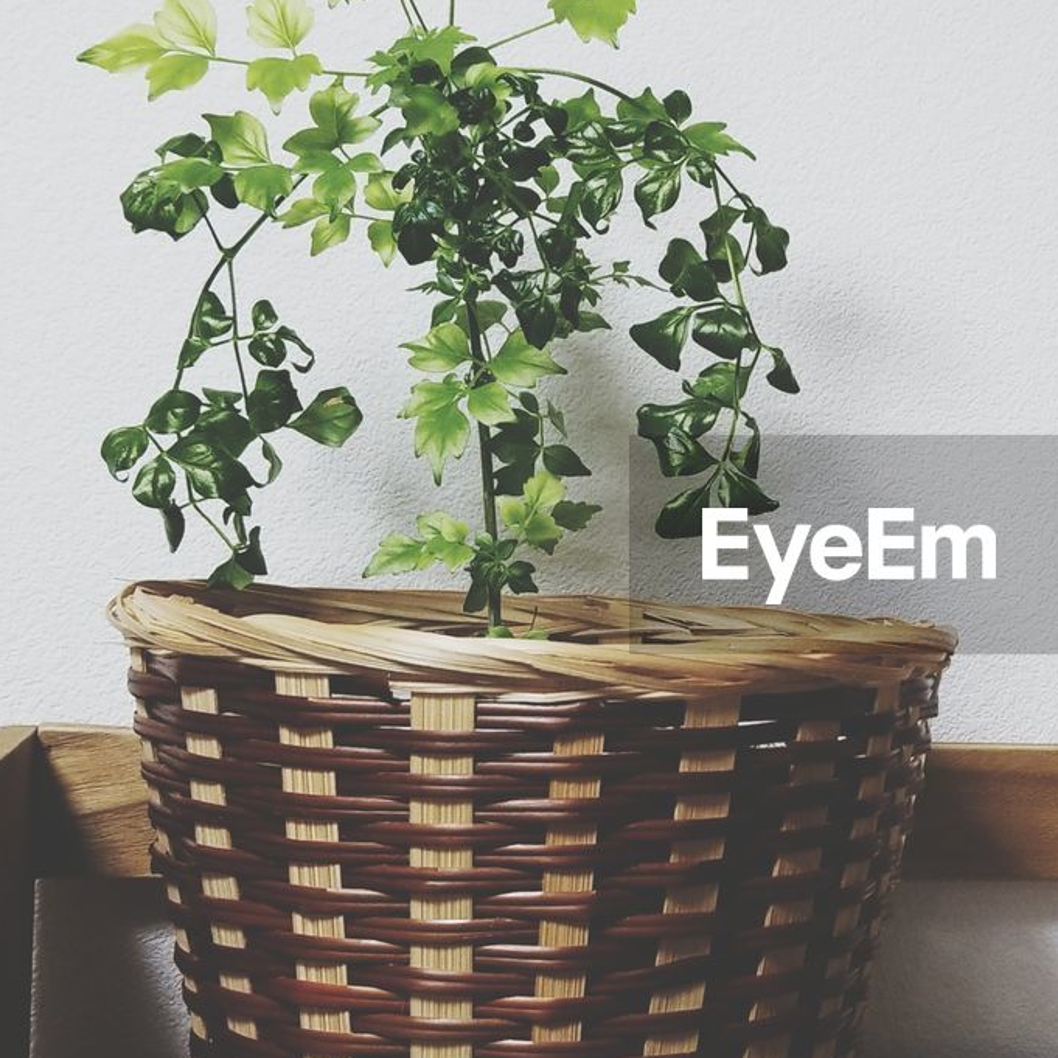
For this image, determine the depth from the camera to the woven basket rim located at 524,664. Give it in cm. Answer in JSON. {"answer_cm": 59.1}
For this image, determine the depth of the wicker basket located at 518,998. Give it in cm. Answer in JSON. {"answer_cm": 60.6}
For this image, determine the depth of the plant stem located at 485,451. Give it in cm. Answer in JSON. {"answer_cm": 66.7}
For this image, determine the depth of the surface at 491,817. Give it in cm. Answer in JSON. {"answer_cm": 59.7}
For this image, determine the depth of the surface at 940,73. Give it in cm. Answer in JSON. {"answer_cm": 85.4}
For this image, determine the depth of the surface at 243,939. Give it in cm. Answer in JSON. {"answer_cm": 62.3}
